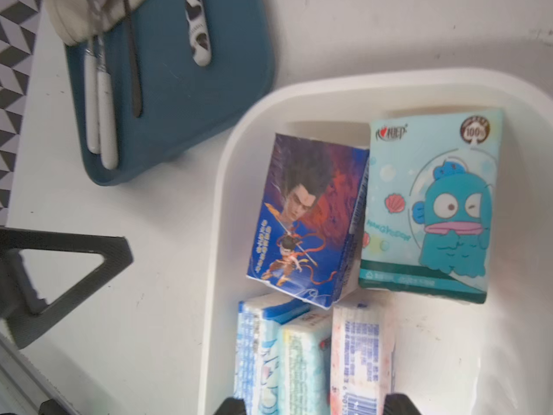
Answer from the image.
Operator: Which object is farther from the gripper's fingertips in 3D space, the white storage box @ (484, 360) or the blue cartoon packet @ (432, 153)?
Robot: the white storage box
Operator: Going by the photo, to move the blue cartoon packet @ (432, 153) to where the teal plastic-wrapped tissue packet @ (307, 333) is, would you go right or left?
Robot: left
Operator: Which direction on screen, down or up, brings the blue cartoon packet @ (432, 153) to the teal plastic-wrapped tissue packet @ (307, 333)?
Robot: down
